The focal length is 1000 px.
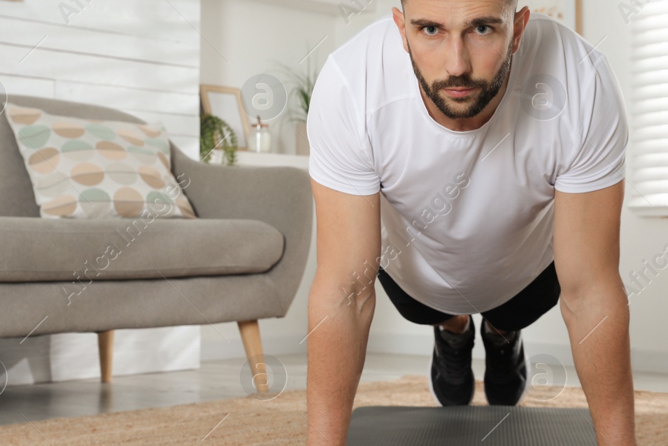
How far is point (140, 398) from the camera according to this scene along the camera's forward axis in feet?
9.47

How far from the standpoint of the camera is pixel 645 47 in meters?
3.74

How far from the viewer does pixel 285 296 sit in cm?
295

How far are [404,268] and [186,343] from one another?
1928 mm

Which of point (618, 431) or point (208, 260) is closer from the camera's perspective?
point (618, 431)

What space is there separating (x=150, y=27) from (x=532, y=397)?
191 cm

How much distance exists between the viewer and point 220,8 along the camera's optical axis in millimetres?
4245

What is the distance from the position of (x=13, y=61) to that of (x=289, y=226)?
1.05 m

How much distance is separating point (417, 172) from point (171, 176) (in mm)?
1644

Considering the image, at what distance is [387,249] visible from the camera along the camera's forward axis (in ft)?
6.25

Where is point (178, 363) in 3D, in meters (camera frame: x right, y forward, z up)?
(-0.57, 3.69, -0.51)

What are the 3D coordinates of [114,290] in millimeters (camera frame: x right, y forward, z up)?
(-560, 2598, -172)

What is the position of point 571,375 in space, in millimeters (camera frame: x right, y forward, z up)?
(831, 3435, -533)

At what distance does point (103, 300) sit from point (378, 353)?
206 centimetres

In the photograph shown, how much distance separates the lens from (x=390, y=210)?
1.74m

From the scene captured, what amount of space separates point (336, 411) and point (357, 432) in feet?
1.85

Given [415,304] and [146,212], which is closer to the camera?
[415,304]

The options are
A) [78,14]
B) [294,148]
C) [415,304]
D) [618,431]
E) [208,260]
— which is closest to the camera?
[618,431]

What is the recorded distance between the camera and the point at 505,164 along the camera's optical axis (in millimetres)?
1550

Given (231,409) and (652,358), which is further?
(652,358)

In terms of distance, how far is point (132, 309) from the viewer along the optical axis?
8.65 ft

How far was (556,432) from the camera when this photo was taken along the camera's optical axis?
1.98 meters

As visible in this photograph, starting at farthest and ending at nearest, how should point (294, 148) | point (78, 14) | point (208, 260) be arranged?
point (294, 148) > point (78, 14) > point (208, 260)
